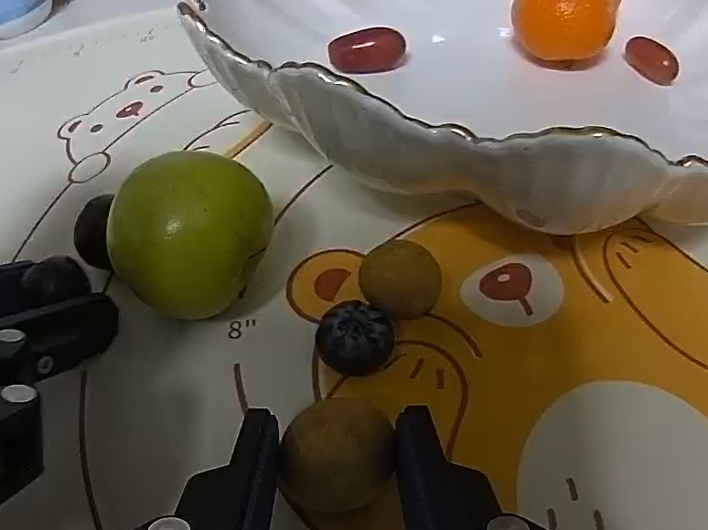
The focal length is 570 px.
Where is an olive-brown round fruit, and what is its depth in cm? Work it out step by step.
Location: (338, 440)
Endpoints: (336, 398), (336, 512)
Apparent size = 512 - 398 = 114 px
True size ~ 2.5 cm
Distance = focal length * true size / apparent size = 570 * 2.5 / 114 = 12.5 cm
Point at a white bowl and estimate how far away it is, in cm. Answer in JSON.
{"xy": [557, 148], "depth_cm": 10.5}
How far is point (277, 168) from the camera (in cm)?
21.4
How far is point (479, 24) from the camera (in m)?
0.266
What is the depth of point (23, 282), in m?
0.156
